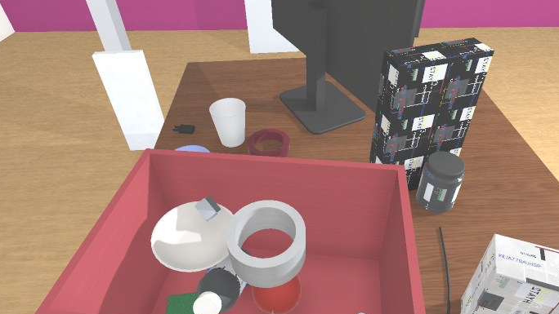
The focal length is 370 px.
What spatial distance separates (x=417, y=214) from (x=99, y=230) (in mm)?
553

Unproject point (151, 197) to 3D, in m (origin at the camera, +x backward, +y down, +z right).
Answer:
(-0.576, 0.062, -0.194)

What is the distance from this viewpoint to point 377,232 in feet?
1.962

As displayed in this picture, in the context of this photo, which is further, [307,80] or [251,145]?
[307,80]

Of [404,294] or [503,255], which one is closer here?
[404,294]

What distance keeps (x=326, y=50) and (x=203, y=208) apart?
0.519 meters

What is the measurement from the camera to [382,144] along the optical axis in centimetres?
68.1

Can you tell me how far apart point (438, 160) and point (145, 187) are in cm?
50.8

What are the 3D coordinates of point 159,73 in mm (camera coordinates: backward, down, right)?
(-2758, -613, -877)

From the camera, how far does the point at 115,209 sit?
486mm

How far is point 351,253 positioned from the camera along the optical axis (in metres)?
0.646

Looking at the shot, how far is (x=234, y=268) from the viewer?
47.9 centimetres

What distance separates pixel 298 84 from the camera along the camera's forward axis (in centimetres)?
111.7

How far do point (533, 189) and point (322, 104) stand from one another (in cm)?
51.4

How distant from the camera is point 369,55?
72.9 cm

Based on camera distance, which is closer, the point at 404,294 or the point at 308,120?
the point at 404,294

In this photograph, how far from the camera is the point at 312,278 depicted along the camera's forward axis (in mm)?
630
